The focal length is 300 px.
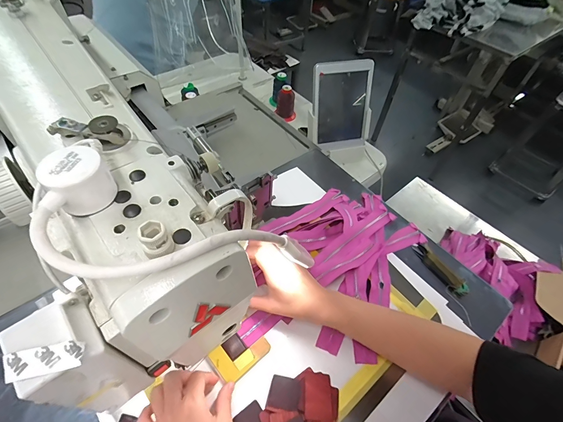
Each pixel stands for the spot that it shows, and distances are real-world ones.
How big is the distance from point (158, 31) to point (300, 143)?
1.767 ft

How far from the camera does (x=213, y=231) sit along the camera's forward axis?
0.222 meters

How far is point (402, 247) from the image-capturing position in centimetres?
53.1

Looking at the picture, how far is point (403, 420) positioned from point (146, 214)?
404mm

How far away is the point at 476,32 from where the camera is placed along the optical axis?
1310 millimetres

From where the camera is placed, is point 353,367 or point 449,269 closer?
point 353,367

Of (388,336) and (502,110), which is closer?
(388,336)

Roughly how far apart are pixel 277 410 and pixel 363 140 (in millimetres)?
646

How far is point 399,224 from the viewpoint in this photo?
1.840 ft

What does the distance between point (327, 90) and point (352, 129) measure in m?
0.128

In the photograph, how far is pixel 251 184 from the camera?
0.462 m

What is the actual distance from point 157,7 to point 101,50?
0.224 metres

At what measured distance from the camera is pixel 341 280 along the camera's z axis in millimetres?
472

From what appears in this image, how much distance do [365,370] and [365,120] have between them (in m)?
0.579

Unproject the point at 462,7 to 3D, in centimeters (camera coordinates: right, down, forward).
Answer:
(72.5, -81.5, 121.1)

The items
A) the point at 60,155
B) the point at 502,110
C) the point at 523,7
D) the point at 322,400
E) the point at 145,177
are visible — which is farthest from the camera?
the point at 502,110

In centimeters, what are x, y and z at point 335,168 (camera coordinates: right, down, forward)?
(11.4, -9.1, 64.1)

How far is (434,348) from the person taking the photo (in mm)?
376

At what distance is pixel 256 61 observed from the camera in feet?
4.821

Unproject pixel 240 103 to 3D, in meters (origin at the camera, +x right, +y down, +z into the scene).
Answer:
(-0.102, -0.267, 0.754)

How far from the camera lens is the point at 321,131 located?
2.490 feet

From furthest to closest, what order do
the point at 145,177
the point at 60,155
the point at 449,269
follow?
1. the point at 449,269
2. the point at 145,177
3. the point at 60,155

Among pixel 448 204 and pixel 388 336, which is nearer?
pixel 388 336
